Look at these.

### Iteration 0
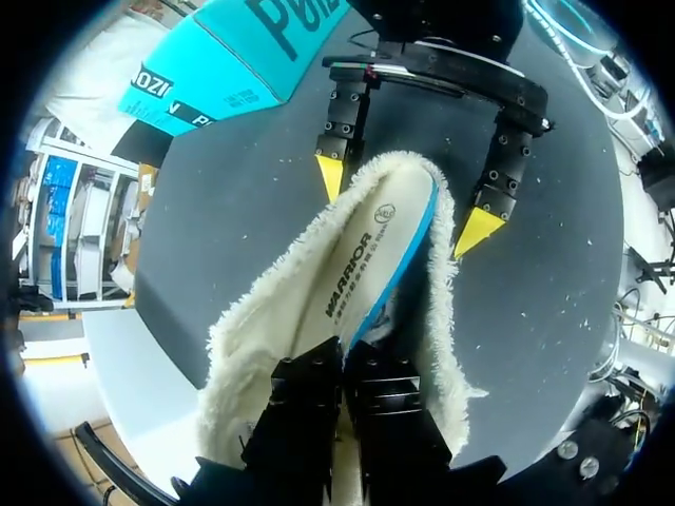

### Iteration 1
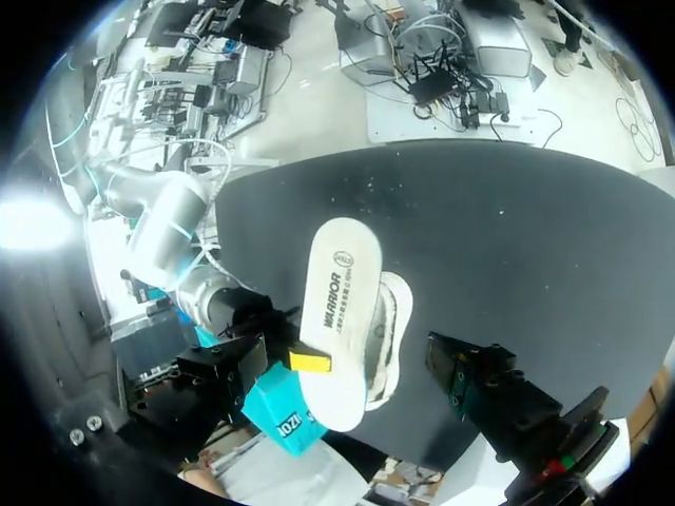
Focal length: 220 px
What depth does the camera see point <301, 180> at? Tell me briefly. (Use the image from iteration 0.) About 178mm from the camera.
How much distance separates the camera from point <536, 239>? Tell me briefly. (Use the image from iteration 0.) About 119mm from the camera.
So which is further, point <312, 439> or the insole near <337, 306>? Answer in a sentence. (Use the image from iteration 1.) The farther one is point <312, 439>.
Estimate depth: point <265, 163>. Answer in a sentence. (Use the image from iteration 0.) I'd estimate 192mm.
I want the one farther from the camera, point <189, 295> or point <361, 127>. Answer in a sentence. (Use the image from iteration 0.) Point <189, 295> is the more distant one.
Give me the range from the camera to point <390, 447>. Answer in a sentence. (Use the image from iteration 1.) Its depth is about 404mm.
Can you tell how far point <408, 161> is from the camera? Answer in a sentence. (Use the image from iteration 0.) Its depth is about 113mm.
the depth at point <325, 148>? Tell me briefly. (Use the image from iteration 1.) Depth: 1164mm.
